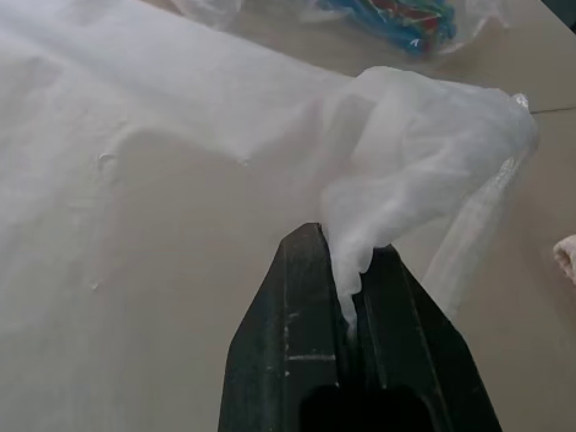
<question>I'm trying to tell which is farther from the camera, pixel (464, 168) or pixel (429, 25).
A. pixel (429, 25)
B. pixel (464, 168)</question>
<answer>A</answer>
<question>Which is more close to camera, pixel (33, 72) or pixel (272, 21)?
A. pixel (272, 21)
B. pixel (33, 72)</question>
<answer>B</answer>
<question>What's the z-distance of pixel (415, 316) from the camera?
A. 14.0 centimeters
B. 66.0 centimeters
C. 30.4 centimeters
D. 6.5 centimeters</question>
<answer>D</answer>
<question>distance from camera to pixel (462, 367)?
A. 6.1 centimeters
B. 2.9 centimeters
C. 26.6 centimeters
D. 12.7 centimeters</question>
<answer>A</answer>
<question>Please tell me the depth of pixel (460, 148) as seen from the camera.
A. 4.6 centimeters
B. 9.0 centimeters
C. 2.3 centimeters
D. 1.2 centimeters</question>
<answer>B</answer>
